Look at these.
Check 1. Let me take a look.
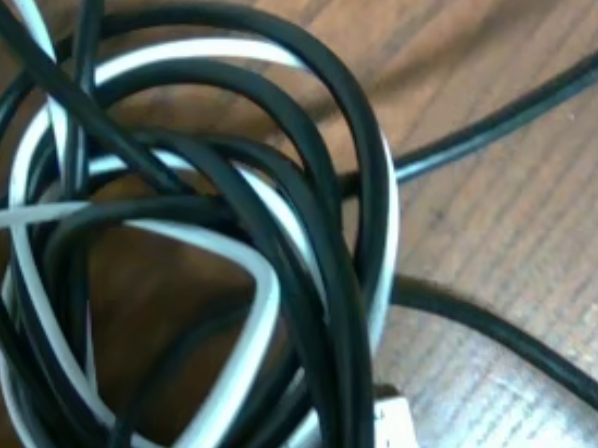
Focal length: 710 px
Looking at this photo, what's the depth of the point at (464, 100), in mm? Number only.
157
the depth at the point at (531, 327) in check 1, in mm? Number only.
153
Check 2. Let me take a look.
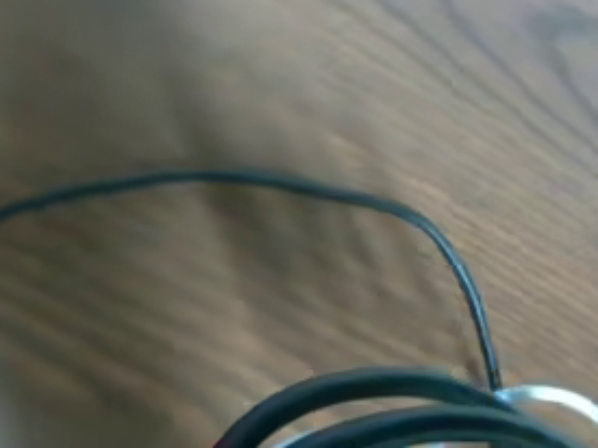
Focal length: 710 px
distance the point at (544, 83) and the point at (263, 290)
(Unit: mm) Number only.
194
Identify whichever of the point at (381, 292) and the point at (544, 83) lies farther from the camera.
point at (544, 83)
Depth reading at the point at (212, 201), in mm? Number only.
280
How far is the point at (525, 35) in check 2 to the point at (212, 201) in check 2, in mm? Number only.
198
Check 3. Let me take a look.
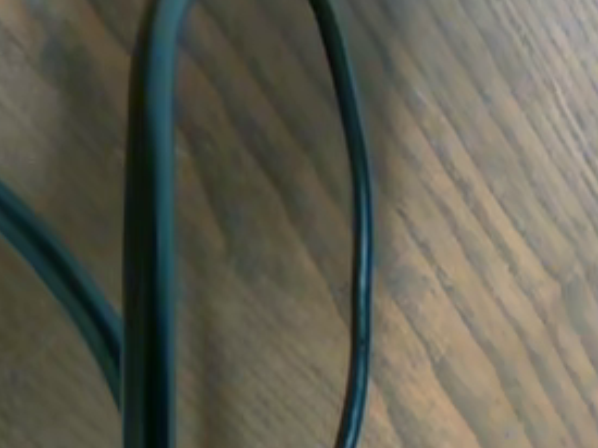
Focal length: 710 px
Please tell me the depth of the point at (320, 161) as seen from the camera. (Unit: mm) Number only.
177
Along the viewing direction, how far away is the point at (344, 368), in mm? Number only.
184
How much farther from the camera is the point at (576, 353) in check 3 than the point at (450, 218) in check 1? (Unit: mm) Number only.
76
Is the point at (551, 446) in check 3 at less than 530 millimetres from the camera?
Yes.
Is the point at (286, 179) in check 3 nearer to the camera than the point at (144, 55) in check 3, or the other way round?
point at (144, 55) in check 3
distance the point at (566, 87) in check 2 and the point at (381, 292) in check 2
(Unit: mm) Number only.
161
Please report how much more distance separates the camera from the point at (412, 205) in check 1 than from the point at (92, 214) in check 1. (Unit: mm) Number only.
28
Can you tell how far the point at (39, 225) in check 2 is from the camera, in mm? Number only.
244
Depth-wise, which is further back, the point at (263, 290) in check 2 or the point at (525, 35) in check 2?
point at (525, 35) in check 2
